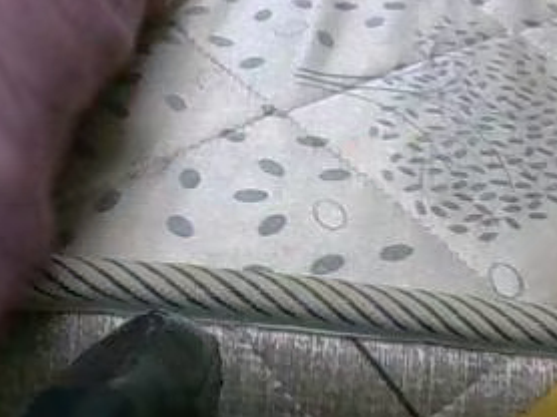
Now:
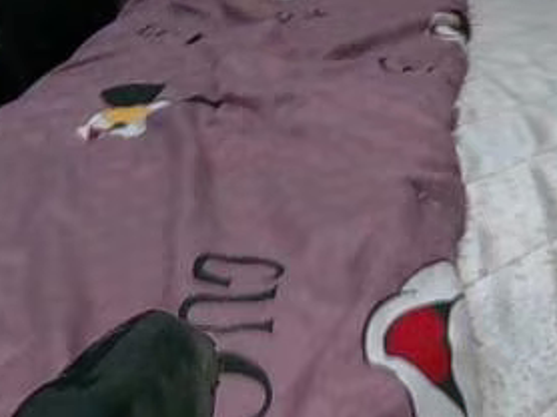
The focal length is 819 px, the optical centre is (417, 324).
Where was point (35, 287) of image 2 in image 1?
out of view
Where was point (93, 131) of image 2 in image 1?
out of view
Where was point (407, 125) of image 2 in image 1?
out of view
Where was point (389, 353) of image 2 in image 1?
out of view
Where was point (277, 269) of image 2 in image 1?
out of view
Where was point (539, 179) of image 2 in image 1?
out of view
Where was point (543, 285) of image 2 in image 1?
out of view
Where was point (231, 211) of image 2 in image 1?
out of view
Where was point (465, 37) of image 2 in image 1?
out of view
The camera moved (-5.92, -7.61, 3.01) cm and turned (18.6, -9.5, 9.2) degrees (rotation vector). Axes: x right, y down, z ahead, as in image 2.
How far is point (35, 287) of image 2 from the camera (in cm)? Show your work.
In image 1: out of view, so can't triangulate
Depth ~ 39.5 cm
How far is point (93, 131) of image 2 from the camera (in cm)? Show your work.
In image 1: out of view, so can't triangulate
Depth ~ 64.0 cm
